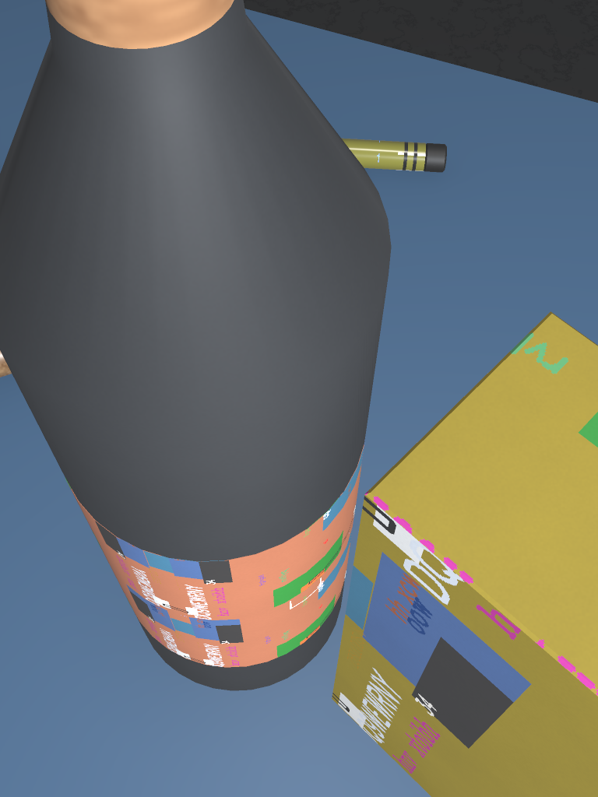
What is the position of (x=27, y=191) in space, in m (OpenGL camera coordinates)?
(-0.048, 0.037, -0.166)

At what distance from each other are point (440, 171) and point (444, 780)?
31.7 cm

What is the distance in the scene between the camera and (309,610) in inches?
12.61

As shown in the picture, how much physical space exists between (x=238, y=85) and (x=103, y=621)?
29.2cm

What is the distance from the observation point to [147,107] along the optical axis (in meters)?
0.146

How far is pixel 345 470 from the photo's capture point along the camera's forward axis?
244mm

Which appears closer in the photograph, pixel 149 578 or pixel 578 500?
pixel 578 500

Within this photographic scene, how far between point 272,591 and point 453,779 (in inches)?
3.86

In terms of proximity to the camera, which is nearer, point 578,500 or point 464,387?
point 578,500

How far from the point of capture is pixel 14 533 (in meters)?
0.414

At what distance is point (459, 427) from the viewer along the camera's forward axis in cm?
20.6

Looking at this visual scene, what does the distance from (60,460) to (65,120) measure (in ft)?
0.323

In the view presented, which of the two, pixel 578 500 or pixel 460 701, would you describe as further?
pixel 460 701

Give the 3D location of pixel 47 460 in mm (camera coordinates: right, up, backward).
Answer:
(-115, -28, -431)

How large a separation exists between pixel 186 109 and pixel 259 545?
4.98 inches

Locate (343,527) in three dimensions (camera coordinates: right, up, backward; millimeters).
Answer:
(14, -39, -286)

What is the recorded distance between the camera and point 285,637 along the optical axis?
1.077 ft

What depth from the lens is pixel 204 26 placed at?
0.457 feet

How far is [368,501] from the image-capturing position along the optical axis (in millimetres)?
201

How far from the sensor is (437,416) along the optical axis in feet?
1.454

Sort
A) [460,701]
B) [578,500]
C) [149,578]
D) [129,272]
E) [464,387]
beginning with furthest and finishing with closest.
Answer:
[464,387] → [149,578] → [460,701] → [578,500] → [129,272]

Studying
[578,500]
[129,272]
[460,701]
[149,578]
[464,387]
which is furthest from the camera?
[464,387]
